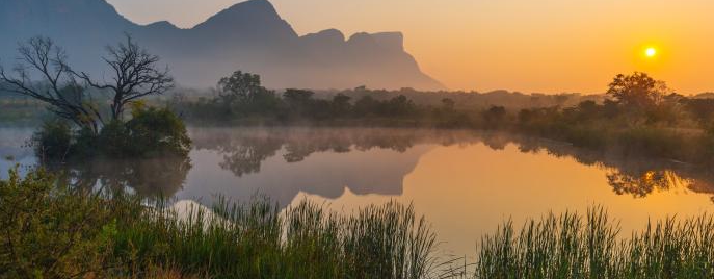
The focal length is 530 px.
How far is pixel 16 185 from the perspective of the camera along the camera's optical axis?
388 cm

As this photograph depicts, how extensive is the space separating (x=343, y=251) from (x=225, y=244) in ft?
6.93

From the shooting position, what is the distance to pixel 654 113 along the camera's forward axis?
41.9 meters

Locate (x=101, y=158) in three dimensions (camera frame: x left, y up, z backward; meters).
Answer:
(13.20, -0.99, -27.21)

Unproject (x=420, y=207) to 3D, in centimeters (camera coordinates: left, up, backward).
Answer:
(-198, -213, -1668)

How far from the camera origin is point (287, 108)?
61753mm

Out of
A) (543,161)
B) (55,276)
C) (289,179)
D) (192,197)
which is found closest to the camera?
(55,276)

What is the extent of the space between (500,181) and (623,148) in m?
15.2

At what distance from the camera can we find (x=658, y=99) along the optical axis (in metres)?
55.0

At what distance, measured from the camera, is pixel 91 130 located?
91.4 ft

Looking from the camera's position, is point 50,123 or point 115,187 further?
point 50,123

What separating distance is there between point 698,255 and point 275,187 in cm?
1609

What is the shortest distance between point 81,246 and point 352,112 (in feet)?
199

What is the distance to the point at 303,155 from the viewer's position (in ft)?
110

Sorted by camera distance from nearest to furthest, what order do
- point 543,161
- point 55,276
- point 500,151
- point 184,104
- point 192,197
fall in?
point 55,276, point 192,197, point 543,161, point 500,151, point 184,104

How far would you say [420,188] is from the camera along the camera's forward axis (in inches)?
832

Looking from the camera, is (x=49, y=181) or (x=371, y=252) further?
(x=371, y=252)

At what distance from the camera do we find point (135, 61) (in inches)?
1192

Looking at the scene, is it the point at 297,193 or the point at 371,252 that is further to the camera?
the point at 297,193

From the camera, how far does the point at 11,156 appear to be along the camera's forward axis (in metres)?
27.0

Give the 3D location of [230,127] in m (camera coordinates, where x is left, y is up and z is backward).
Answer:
(13.53, 1.28, -56.46)

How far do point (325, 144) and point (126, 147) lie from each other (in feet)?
55.2

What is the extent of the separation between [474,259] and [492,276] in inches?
120
